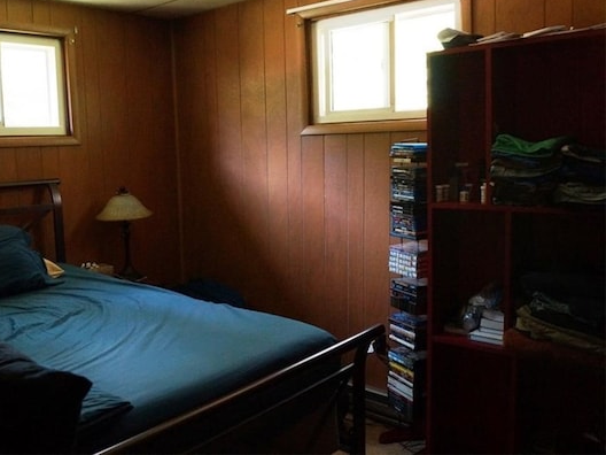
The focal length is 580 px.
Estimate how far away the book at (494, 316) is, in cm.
236.3
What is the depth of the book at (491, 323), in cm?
234.9
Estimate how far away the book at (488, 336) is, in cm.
235.0
